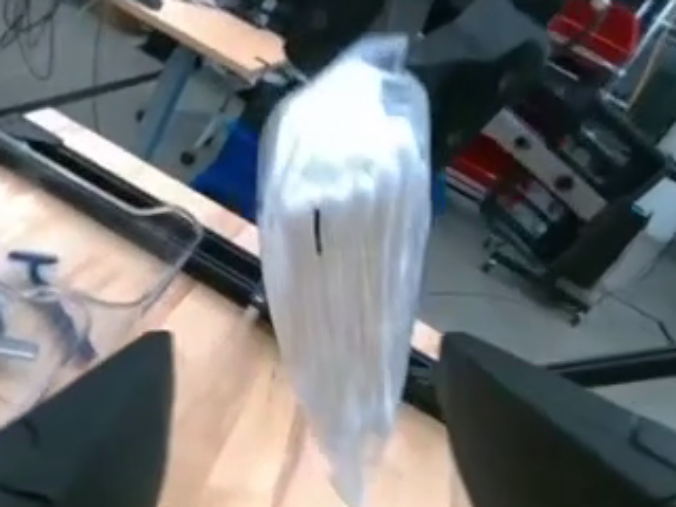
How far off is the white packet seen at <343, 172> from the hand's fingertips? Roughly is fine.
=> 4cm.
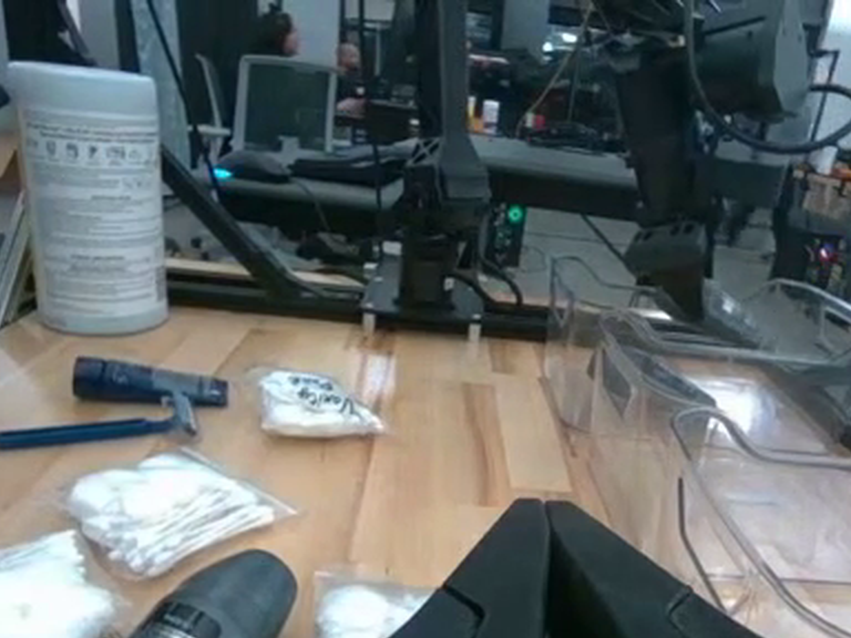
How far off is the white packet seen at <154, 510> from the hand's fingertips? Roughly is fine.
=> 31cm.
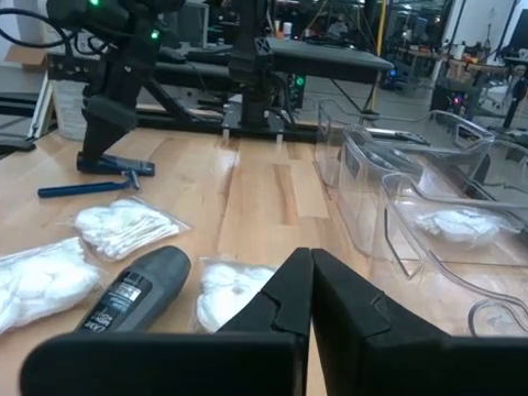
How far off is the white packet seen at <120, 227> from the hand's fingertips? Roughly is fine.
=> 30cm.
